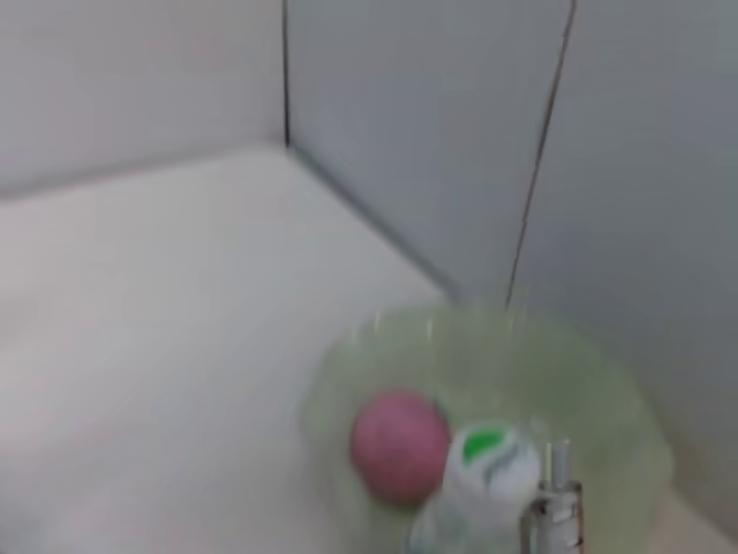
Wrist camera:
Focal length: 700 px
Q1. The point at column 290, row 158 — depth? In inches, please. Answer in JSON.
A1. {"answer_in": 31.0}

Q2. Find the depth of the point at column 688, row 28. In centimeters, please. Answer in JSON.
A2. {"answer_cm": 35.7}

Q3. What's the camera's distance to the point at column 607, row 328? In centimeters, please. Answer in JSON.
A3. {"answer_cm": 46.4}

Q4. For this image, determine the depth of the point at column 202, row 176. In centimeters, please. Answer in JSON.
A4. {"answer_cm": 74.2}

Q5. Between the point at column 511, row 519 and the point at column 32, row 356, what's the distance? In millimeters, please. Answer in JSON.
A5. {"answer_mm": 410}

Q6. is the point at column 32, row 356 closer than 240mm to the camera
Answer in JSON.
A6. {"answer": false}

